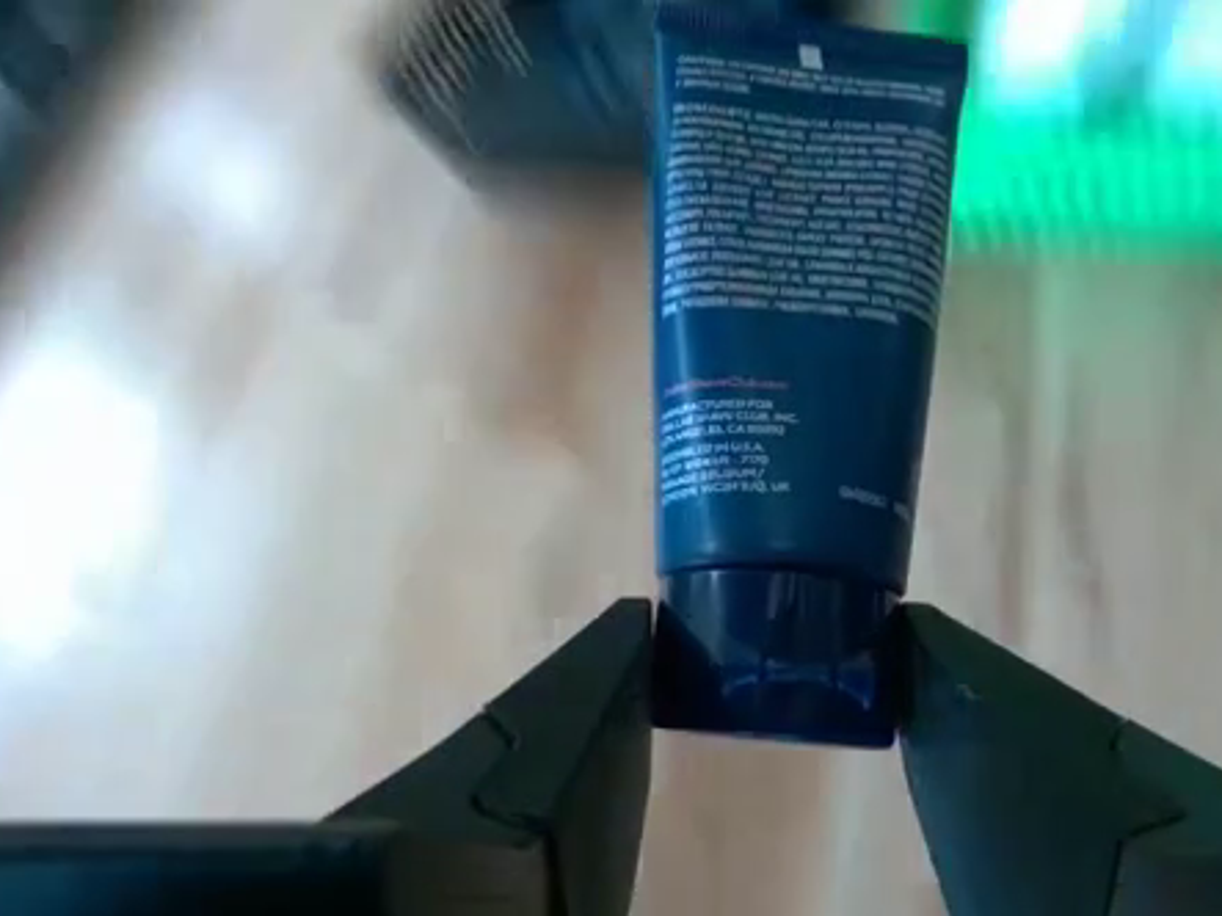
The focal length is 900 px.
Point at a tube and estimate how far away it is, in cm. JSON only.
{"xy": [806, 108], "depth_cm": 10.2}
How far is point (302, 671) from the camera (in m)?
0.251
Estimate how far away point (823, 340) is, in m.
0.100
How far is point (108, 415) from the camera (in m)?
0.308
